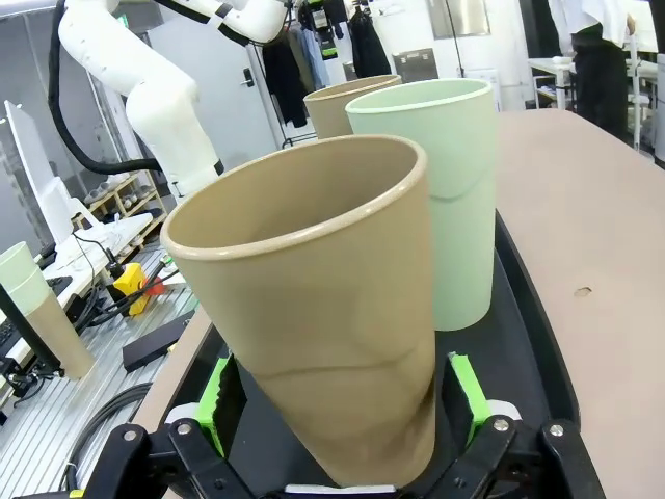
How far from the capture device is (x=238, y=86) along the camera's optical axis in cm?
370.2

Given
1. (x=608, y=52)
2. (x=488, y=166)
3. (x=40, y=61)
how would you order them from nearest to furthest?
(x=488, y=166) < (x=608, y=52) < (x=40, y=61)

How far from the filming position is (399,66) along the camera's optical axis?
3455 millimetres

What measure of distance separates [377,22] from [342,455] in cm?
395.6

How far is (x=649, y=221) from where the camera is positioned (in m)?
0.289

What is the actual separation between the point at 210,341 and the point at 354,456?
0.648 ft

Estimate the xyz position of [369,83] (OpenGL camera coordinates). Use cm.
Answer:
(2.9, 16.6, -32.9)

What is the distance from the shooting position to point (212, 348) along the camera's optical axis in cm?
29.5

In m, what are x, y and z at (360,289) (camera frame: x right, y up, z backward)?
(0.005, -0.007, -0.090)

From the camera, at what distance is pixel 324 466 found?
6.27 inches

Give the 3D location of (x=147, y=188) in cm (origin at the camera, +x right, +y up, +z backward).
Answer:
(-174.0, 64.4, -309.6)

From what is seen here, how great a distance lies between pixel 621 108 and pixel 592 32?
0.434 meters

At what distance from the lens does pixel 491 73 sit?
134.17 inches

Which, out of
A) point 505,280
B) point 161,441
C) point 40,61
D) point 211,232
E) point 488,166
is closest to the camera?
point 161,441

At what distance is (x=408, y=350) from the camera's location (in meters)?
0.113

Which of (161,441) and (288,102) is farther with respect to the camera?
(288,102)

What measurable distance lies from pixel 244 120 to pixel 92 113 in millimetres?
1669

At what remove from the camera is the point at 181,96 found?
56.4 cm

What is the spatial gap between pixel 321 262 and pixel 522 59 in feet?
14.088

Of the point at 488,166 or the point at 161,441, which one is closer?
the point at 161,441

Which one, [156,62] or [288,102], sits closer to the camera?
[156,62]

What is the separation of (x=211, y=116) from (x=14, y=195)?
2340mm

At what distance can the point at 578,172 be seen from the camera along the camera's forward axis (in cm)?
41.0
